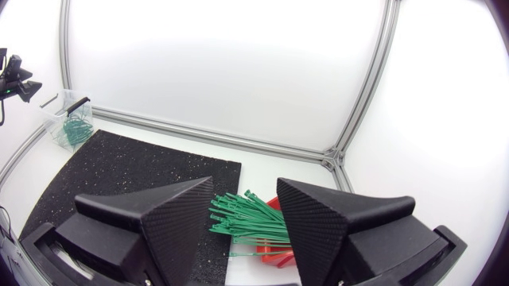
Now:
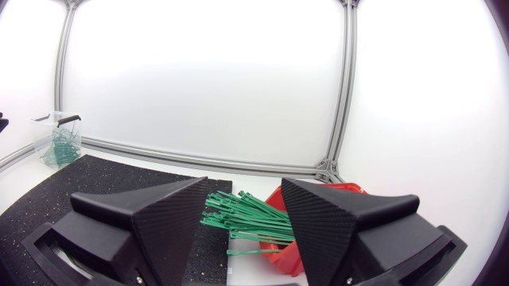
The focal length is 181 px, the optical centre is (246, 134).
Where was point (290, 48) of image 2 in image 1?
[318, 30]
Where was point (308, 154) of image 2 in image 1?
[319, 139]
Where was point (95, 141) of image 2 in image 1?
[106, 112]
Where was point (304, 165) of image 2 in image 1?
[312, 149]
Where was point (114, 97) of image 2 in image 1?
[123, 70]
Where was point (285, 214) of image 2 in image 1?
[281, 215]
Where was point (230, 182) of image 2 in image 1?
[239, 164]
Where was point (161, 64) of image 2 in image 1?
[171, 37]
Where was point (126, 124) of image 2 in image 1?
[137, 96]
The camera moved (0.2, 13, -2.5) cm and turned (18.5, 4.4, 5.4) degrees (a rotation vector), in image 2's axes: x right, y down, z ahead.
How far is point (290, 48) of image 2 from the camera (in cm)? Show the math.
Match in image 1: (318, 30)
Lens distortion: too large to triangulate
Estimated depth ≈ 56.8 cm
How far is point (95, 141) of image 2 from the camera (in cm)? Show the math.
Match in image 1: (106, 112)
Lens distortion: too large to triangulate
Estimated depth ≈ 59.1 cm
